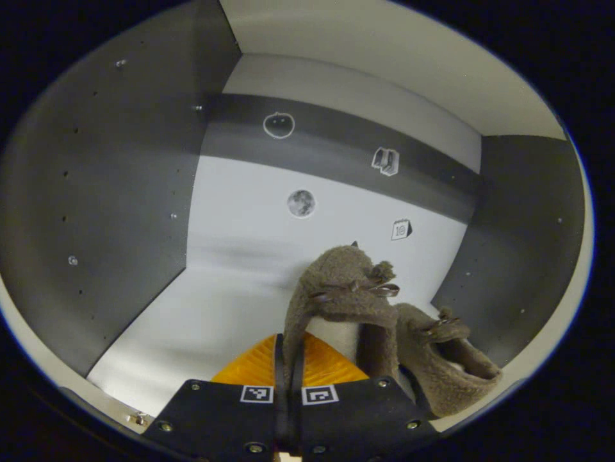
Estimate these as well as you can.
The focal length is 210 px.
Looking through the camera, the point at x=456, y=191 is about 28.9 cm away.
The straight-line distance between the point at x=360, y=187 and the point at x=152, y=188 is 25.8 cm.
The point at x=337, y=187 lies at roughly 27.5 cm from the camera.
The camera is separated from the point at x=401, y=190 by 27.9 cm.
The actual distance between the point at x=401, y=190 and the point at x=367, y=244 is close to 10.5 cm.
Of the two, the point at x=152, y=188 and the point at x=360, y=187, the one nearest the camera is the point at x=152, y=188.
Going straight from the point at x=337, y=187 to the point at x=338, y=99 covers 15.7 cm.
